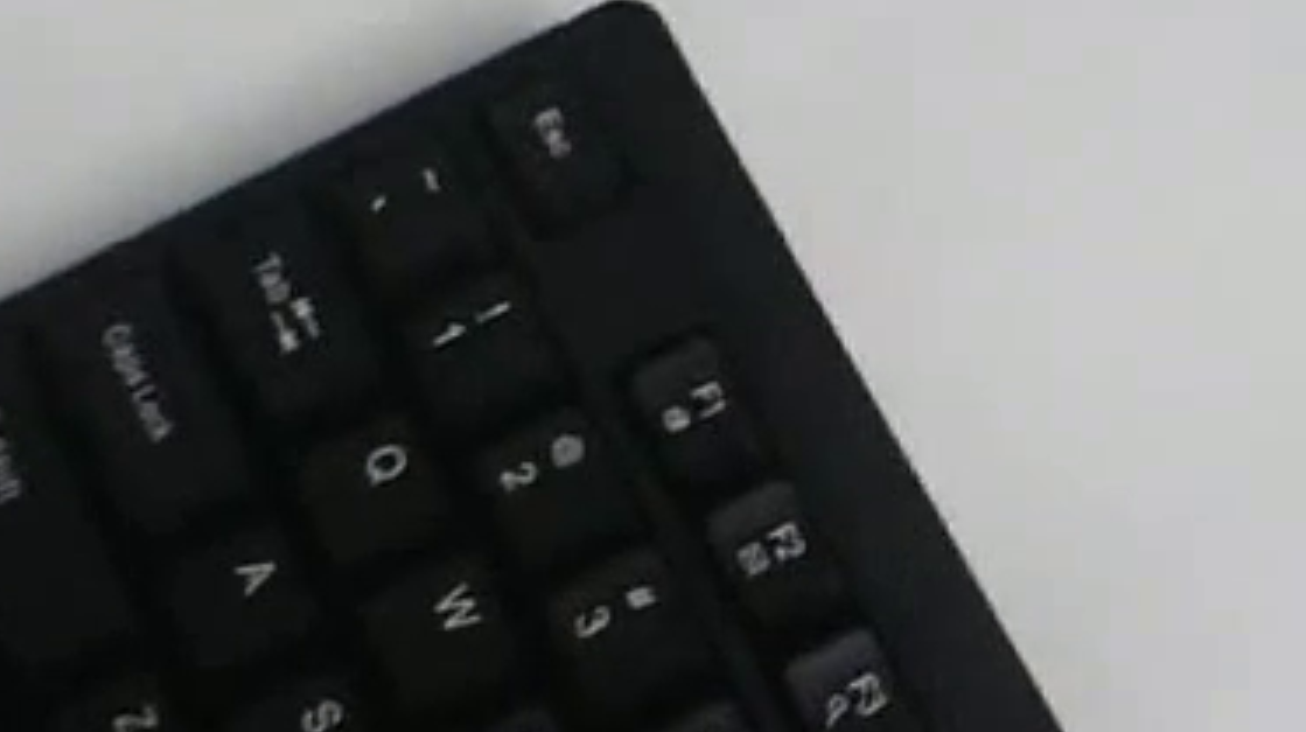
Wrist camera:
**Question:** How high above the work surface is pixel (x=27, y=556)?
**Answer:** 1.6 cm

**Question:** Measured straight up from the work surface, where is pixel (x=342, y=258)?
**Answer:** 1.7 cm

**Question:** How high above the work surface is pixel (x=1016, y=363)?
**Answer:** 0.0 cm

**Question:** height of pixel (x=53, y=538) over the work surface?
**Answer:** 1.6 cm

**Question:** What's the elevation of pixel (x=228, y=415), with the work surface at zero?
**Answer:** 1.7 cm

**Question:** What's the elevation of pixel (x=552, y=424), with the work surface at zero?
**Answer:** 1.7 cm

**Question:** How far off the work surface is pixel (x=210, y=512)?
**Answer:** 1.7 cm

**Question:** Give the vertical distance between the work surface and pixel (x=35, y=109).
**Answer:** 0.0 cm

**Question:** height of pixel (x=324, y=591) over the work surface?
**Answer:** 1.7 cm

